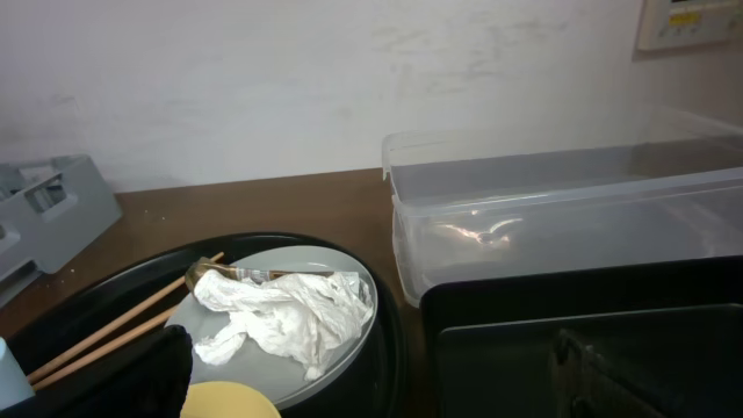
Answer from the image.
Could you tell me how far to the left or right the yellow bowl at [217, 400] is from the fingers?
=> Roughly 3.6 inches left.
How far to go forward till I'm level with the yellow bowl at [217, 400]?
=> I'd say 3.4 inches.
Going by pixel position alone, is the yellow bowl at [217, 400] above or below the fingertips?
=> The yellow bowl at [217, 400] appears below the fingertips in the photo.
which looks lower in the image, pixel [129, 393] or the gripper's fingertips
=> Pixel [129, 393] is lower in the image.
